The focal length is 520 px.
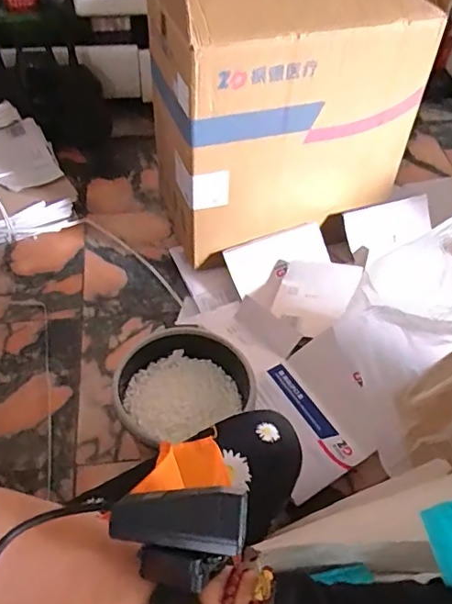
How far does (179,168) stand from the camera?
4.212 feet

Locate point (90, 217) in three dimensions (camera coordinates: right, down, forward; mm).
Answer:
(-380, -233, 1442)

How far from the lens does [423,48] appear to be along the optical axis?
1.11 meters

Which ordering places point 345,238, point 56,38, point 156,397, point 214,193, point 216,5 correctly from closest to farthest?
point 156,397, point 216,5, point 214,193, point 345,238, point 56,38

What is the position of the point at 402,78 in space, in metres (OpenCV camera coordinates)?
(0.364, -0.463, 1.147)

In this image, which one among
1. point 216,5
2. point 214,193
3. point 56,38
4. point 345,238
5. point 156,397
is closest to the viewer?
point 156,397

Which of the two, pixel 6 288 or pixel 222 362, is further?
pixel 6 288

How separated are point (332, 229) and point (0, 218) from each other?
0.86 metres

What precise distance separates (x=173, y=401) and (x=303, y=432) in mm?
292

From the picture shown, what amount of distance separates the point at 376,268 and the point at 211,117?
48.0 centimetres

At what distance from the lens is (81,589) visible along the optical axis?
0.879ft

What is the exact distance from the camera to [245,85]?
1.06m

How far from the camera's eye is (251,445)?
55.4 cm

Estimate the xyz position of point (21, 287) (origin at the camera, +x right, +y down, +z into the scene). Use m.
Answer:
(-0.513, -0.034, 1.277)

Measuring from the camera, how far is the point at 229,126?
110.4cm

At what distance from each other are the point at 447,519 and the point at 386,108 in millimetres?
1085

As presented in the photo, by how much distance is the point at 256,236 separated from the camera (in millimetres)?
1324

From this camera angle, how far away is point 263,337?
1212 millimetres

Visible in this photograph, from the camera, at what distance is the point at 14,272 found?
1318 mm

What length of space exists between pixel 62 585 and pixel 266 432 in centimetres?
32.7

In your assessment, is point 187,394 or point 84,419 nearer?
point 187,394

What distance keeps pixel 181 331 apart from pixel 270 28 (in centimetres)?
64.9

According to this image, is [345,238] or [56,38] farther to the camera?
[56,38]
